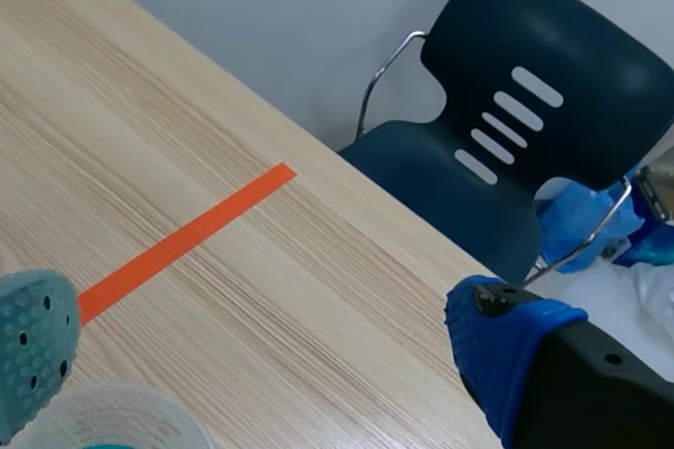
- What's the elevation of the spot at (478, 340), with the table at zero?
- About 25.4 centimetres
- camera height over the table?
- About 32.8 centimetres
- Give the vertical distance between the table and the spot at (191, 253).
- About 0.0 centimetres
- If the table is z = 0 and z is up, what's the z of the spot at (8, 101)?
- About 0.0 centimetres
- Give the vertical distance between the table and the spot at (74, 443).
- About 2.7 centimetres
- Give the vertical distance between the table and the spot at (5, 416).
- About 22.0 centimetres
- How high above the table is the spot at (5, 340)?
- About 23.1 centimetres
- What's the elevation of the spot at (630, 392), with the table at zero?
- About 28.1 centimetres
